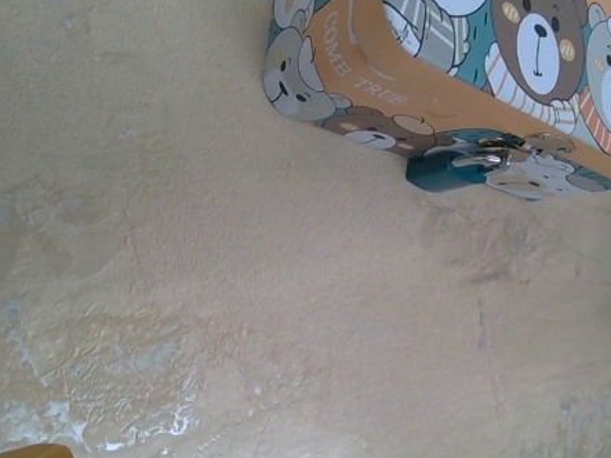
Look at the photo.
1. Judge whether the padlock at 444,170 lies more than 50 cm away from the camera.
no
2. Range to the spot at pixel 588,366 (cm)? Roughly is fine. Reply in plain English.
It's roughly 30 cm from the lens.
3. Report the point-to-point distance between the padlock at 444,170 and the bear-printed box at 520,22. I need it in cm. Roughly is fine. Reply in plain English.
I get 7 cm.
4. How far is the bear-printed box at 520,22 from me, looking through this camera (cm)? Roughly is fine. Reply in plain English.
It's 17 cm away.
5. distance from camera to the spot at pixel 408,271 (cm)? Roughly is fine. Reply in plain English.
Roughly 24 cm.
